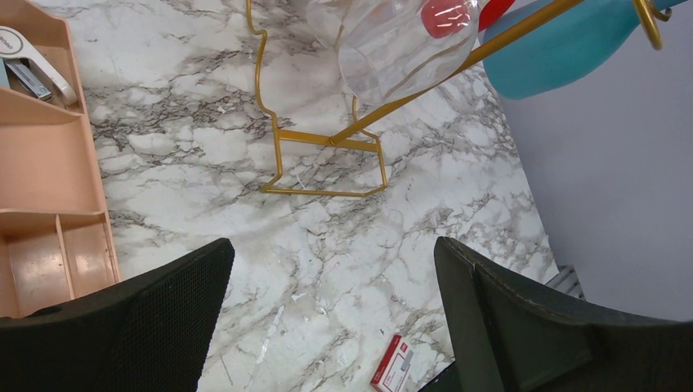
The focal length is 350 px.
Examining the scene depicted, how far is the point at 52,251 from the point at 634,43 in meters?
0.895

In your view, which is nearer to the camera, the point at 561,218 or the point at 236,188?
the point at 236,188

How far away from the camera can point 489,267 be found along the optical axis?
0.104 metres

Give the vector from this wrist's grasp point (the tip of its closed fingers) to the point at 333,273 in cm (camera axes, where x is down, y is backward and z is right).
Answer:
(6.9, -27.8, -1.3)

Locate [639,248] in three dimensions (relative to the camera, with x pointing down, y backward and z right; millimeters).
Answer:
(96, -693, 575)

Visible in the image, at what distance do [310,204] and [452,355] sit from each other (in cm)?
30.8

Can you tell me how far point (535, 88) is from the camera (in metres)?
0.327

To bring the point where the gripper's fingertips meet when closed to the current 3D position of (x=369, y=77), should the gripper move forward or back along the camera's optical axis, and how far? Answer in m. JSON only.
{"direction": "forward", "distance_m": 0.112}

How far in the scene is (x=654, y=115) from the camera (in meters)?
0.636

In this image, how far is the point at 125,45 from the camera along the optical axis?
0.346 meters

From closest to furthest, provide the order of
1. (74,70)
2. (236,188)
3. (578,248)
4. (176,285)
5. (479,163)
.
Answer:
1. (176,285)
2. (74,70)
3. (236,188)
4. (479,163)
5. (578,248)

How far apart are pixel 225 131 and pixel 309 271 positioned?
18.4cm

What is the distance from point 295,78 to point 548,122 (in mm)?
592

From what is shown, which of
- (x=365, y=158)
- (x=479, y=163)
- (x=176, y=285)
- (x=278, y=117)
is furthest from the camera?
(x=479, y=163)

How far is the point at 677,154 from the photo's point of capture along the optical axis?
2.047ft

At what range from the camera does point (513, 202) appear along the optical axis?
72.4 cm

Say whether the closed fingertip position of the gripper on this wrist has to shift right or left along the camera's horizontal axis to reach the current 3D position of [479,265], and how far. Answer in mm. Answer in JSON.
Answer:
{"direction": "right", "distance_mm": 46}

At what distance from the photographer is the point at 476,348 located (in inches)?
4.05

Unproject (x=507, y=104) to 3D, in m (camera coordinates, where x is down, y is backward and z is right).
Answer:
(-0.224, -0.821, 0.367)

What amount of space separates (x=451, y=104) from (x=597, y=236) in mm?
427

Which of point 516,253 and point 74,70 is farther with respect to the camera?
point 516,253

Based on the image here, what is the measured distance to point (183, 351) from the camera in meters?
0.104

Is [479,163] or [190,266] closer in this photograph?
[190,266]

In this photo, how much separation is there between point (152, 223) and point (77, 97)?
121 millimetres

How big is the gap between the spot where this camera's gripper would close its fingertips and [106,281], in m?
0.236

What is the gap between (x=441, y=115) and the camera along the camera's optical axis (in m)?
0.643

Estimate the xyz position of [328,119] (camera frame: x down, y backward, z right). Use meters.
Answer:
(-0.109, -0.479, -0.029)
